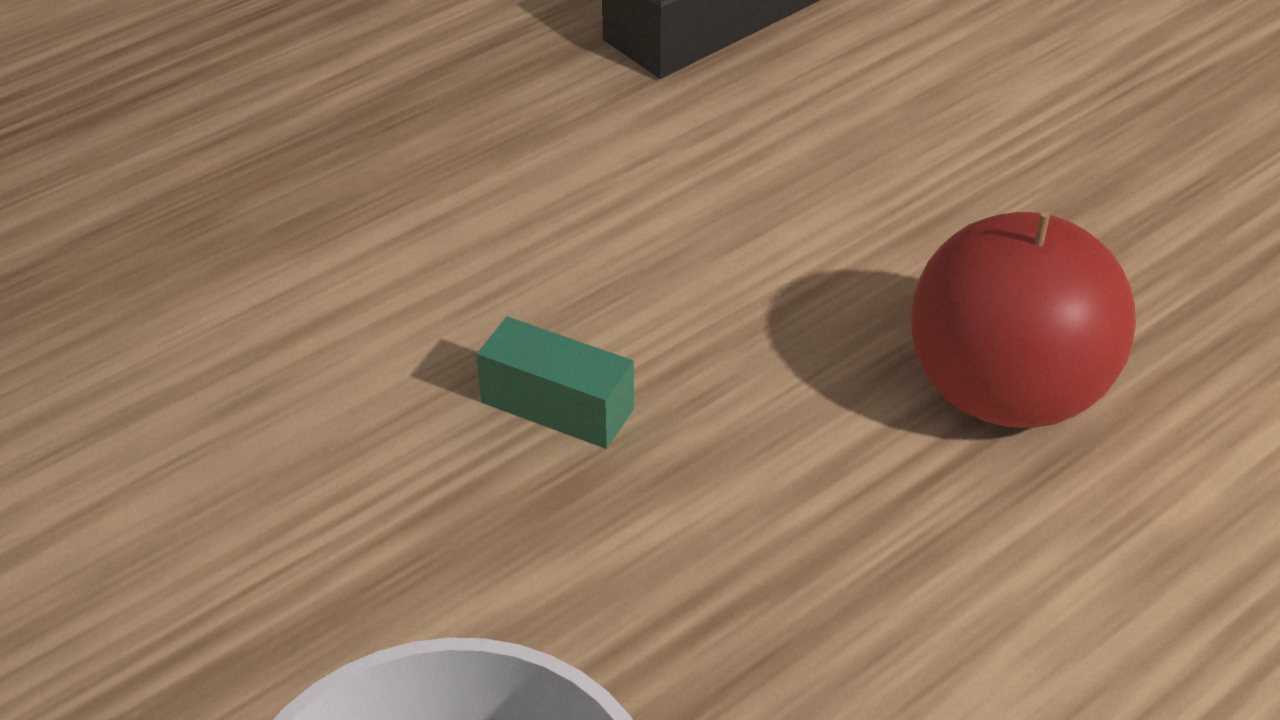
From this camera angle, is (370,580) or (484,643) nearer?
(484,643)

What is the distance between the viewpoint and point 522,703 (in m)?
0.329

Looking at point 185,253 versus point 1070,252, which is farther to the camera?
point 185,253

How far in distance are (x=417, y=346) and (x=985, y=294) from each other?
170 mm

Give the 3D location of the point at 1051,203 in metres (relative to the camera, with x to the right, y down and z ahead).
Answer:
(0.136, -0.052, 0.543)

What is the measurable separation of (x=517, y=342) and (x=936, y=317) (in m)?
0.118

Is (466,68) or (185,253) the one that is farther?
(466,68)

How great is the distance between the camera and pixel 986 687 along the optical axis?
0.408m

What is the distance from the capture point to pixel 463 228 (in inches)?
21.02

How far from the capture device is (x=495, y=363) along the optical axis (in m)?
0.463

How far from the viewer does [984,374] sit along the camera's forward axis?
44.0cm

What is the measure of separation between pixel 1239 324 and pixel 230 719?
1.038ft

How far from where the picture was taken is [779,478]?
0.457 metres

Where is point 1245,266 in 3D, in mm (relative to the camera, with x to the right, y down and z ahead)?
(192, -30, 520)

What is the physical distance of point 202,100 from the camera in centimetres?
58.4

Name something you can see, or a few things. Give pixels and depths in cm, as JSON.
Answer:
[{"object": "block", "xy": [556, 381], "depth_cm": 45.6}]

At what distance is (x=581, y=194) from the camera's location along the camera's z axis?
54.6 centimetres

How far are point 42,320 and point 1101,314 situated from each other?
31.3 centimetres
